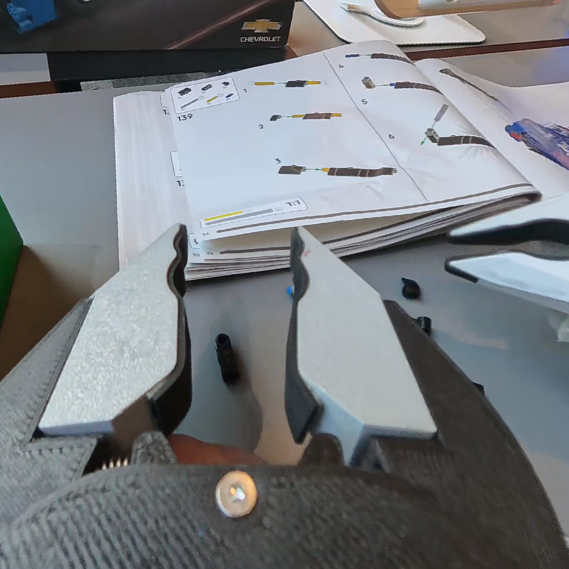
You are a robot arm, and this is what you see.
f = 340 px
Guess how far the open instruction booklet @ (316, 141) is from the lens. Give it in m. Around 0.241 m.
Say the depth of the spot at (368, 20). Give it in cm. Around 44.3 cm.
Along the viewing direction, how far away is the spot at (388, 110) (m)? Around 0.257 m.
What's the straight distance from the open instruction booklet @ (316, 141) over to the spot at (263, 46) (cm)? Around 20.4 cm.
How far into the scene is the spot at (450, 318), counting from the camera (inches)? Around 8.7 in.
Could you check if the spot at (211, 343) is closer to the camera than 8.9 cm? No.
